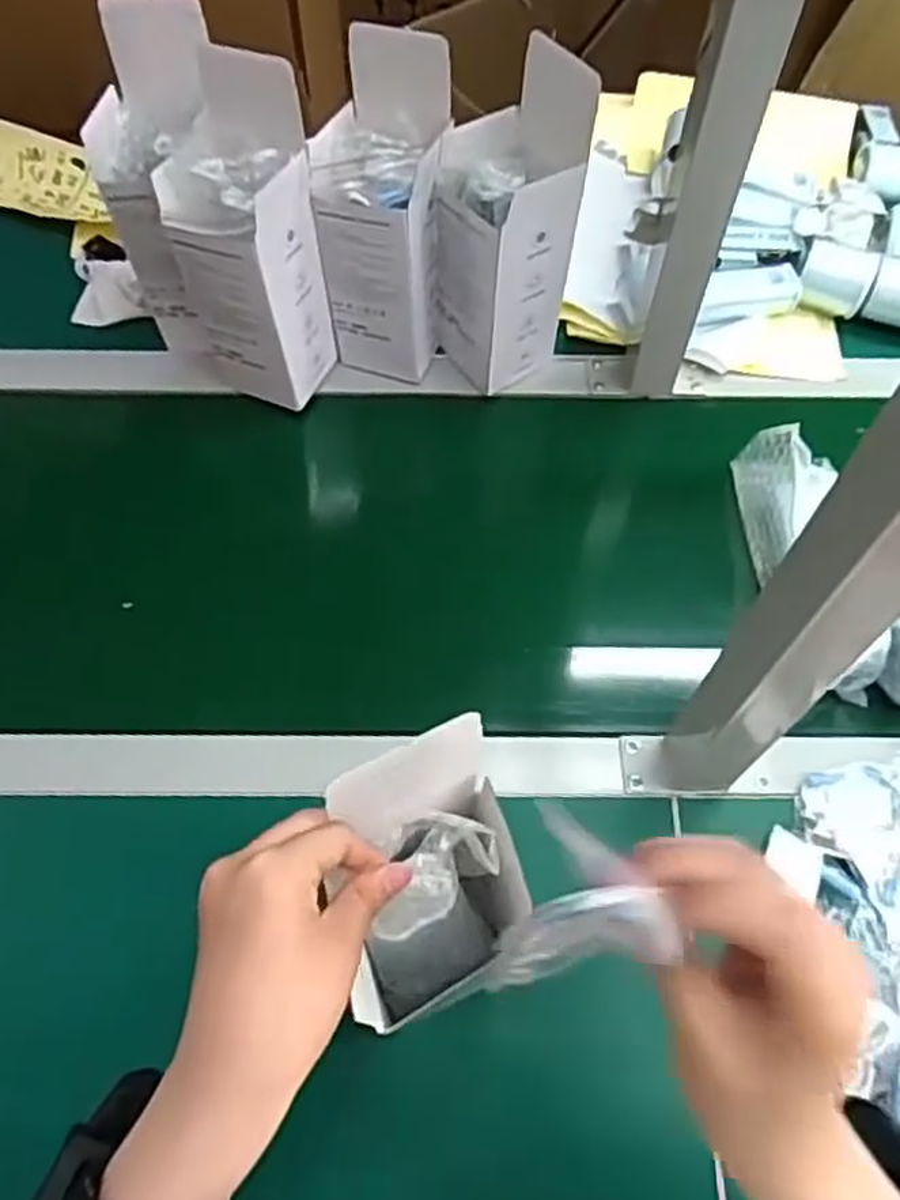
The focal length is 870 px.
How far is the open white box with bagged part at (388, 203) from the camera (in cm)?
65.4
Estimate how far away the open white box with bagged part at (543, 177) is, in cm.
65.0
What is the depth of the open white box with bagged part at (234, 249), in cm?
63.8
